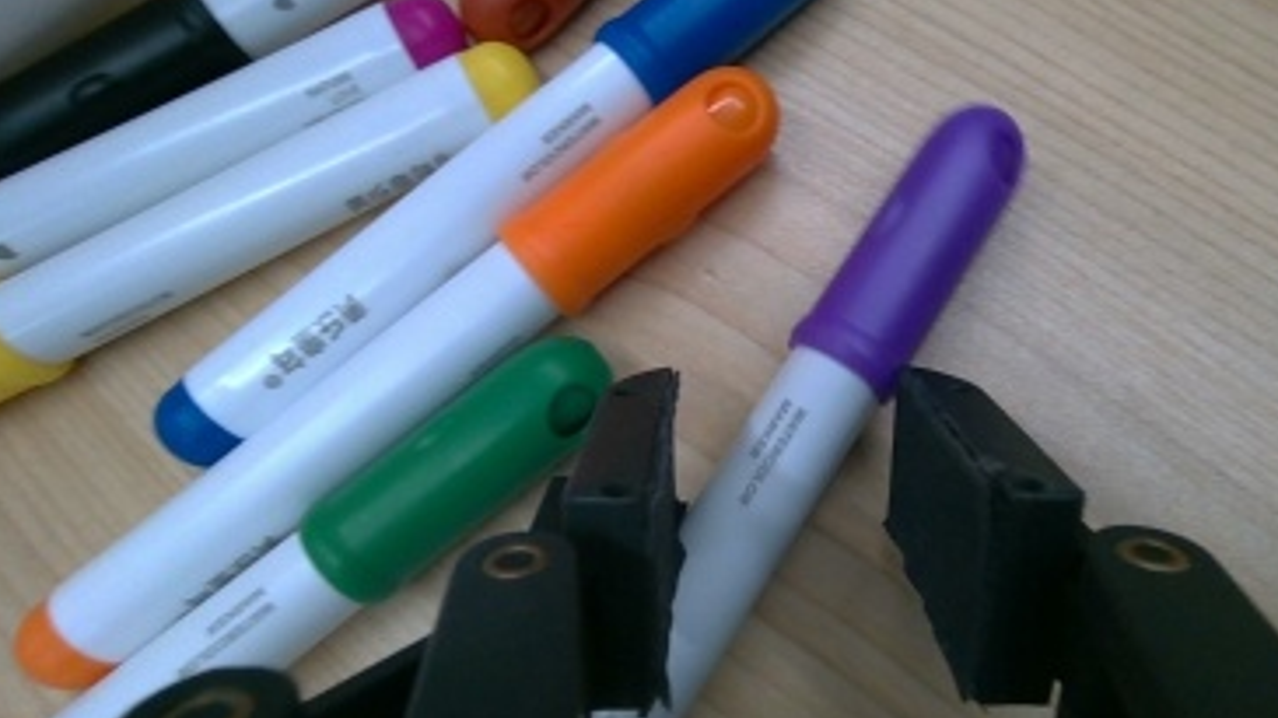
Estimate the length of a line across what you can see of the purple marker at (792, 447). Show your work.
Actual size ≈ 1.4 cm
Edges: (747, 420), (831, 471)
Size in the image = √((831 − 747)² + (471 − 420)²) = 98 px
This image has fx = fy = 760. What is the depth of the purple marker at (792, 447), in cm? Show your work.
Depth = focal length × actual size / size in the image = 760 × 1.4 / 98 = 10.9 cm
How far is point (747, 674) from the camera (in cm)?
11.0
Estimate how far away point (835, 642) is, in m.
0.110
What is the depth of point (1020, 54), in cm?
13.0
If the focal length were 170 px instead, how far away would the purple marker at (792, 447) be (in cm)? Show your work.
Depth = focal length × actual size / size in the image = 170 × 1.4 / 98 = 2.4 cm
